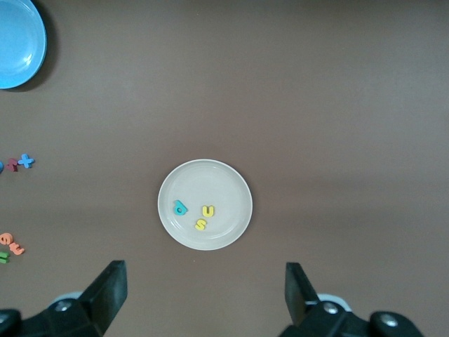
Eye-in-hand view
Query: Estimate the distance from the camera to the beige plate at column 226, row 189.
a. 88 inches
b. 36 inches
c. 23 inches
d. 56 inches
Result: c.
Query: Tell me which way, left or right, the TCP should go for the beige plate at column 226, row 189.
a. right
b. left
Result: a.
